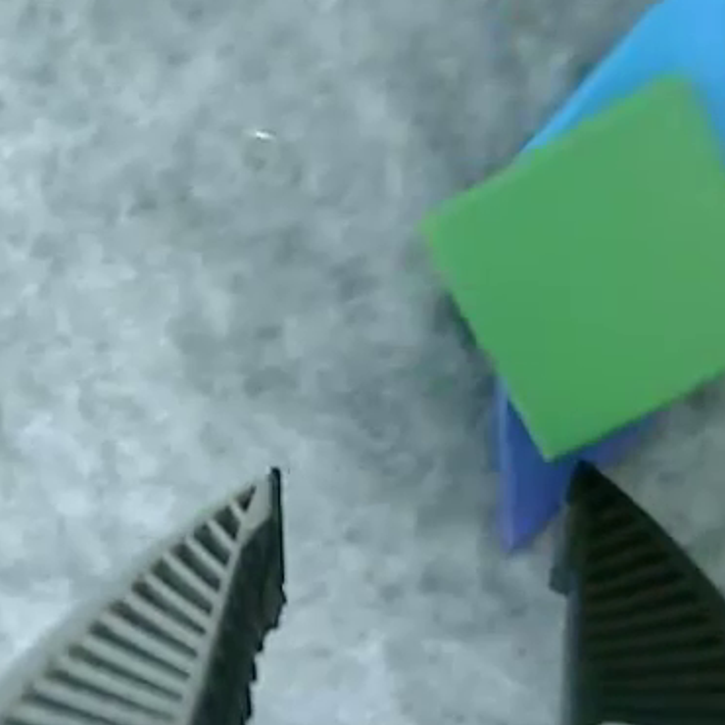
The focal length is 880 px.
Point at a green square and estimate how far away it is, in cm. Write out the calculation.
Position in the image: (610, 271)
Edge pixels: (546, 145), (681, 394)
Size in the image = √((681 − 546)² + (394 − 145)²) = 283 px
True size ≈ 3.3 cm
Depth = focal length × true size ÷ size in the image = 880 × 3.3 ÷ 283 = 10.3 cm
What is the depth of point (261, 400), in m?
0.14
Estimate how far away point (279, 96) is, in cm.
12.9
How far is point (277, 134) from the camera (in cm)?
12.9
